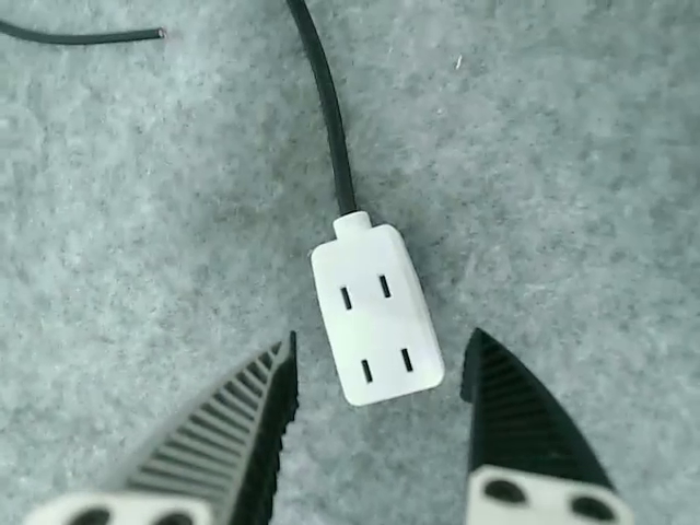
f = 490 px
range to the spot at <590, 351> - 0.152 m
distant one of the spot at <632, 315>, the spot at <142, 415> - the spot at <142, 415>
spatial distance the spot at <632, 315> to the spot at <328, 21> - 0.135 m
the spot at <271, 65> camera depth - 0.170 m
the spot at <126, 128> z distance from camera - 0.184 m
